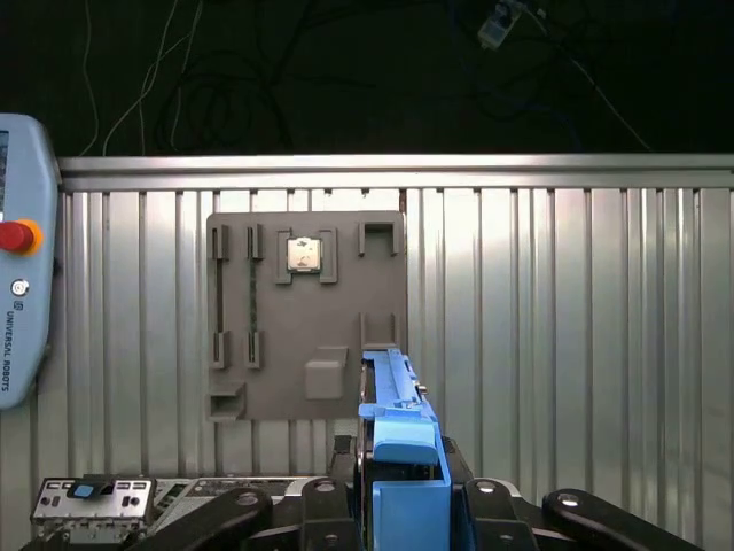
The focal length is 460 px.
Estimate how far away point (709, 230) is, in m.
0.487
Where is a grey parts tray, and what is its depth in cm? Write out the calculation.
Location: (306, 286)
Opposite edges: (306, 212), (308, 417)
Apparent size = √((308 - 306)² + (417 - 212)²) = 205 px
True size ≈ 21.4 cm
Depth = focal length · true size / apparent size = 460 · 21.4 / 205 = 48.0 cm
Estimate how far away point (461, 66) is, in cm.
130.2
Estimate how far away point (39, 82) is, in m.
1.301
